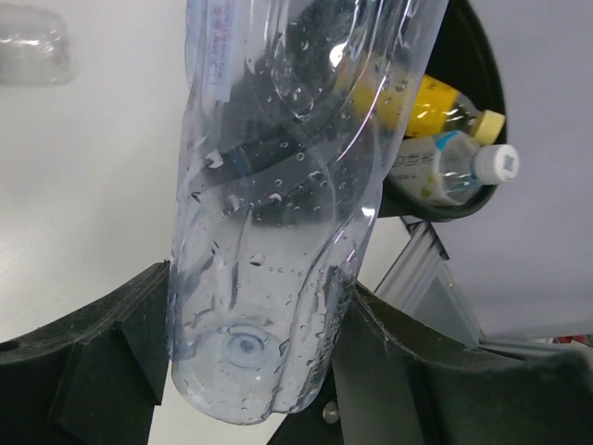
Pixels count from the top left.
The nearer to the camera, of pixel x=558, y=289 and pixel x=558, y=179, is pixel x=558, y=179.
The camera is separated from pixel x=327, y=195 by 9.3 cm.
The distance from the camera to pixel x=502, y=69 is 56.2 cm.
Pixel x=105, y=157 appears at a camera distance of 42.6 cm.
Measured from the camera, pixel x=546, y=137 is 58.8 cm away.
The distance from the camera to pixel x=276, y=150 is 8.8 cm.
